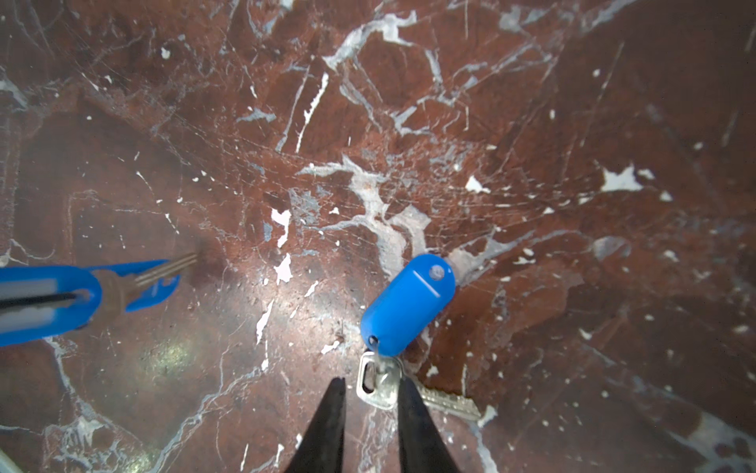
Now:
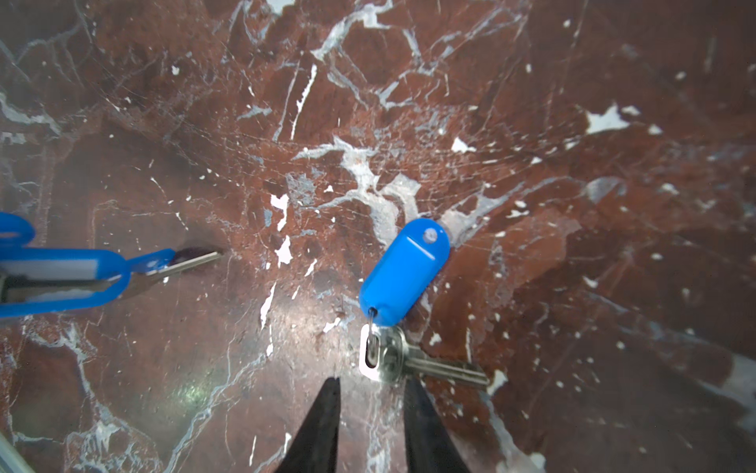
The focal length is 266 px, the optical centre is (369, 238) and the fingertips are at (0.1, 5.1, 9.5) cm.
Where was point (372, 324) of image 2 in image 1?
[372, 351]
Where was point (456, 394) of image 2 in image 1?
[448, 423]
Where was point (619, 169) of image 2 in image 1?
[627, 230]
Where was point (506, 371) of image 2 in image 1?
[497, 407]
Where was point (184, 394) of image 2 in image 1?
[174, 398]
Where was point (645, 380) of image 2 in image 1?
[622, 426]
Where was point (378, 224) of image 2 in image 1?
[384, 253]
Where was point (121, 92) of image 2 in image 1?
[101, 69]
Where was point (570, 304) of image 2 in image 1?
[564, 352]
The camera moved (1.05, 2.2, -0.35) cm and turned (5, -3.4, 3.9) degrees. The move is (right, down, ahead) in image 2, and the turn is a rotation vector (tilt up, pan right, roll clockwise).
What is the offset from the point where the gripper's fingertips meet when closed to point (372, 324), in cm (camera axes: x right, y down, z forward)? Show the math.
In image 1: (372, 351)
Lens distortion: small
With the camera's turn undone = (372, 351) rotated by (-5, 3.4, -3.9) degrees = (397, 379)
Disparity in y = 379 - 324 = 55 px
Pixels from centre = 379 - 238 = 141 px
Depth = (focal length · move down - pixels from centre · move ahead) / disparity = (266 · 2.2 - 141 · (-0.35)) / 55 = (585.2 - (-49.35)) / 55 = 634.55 / 55 = 11.5 cm
Right of the camera ≈ 0.1 cm
Down from the camera ≈ 3.5 cm
From the fingertips = (right, down, depth) - fingertips = (0.1, 3.5, 11.5) - (0.1, 5.1, 9.5) = (0.0, -1.6, 2.0) cm
Between the fingers? no
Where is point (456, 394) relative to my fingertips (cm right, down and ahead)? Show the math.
In image 1: (448, 423)
Lens distortion: small
With the camera's turn undone = (448, 423) rotated by (-5, 3.4, -3.9) degrees = (486, 457)
Disparity in y = 457 - 394 = 63 px
Pixels from centre = 457 - 238 = 219 px
Depth = (focal length · move down - pixels from centre · move ahead) / disparity = (266 · 2.2 - 219 · (-0.35)) / 63 = (585.2 - (-76.65)) / 63 = 661.85 / 63 = 10.5 cm
Right of the camera ≈ 3.5 cm
Down from the camera ≈ 5.8 cm
From the fingertips = (right, down, depth) - fingertips = (3.5, 5.8, 10.5) - (0.1, 5.1, 9.5) = (3.4, 0.7, 1.0) cm
Between the fingers? maybe
